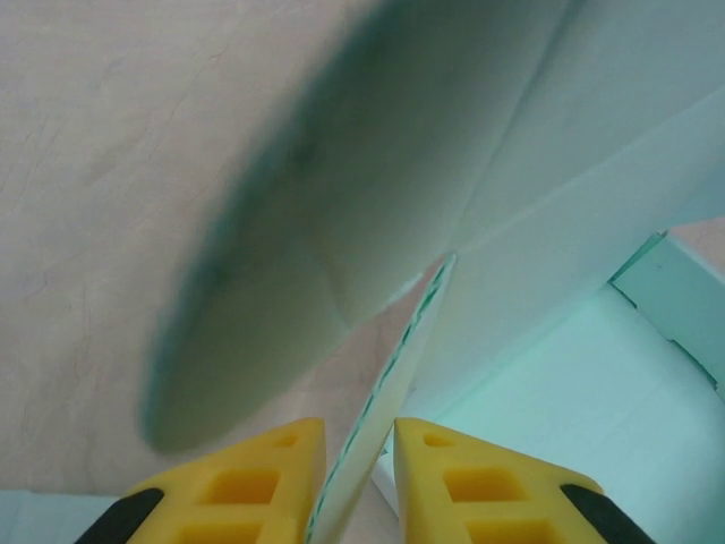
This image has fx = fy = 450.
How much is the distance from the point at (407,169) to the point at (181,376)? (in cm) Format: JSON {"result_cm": 14.8}
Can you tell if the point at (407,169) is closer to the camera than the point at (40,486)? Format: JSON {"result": false}
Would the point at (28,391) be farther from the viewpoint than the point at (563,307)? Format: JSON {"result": false}
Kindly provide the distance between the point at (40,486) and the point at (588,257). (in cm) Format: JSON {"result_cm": 22.3}
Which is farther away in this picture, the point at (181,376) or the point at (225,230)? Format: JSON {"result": "point at (225,230)"}
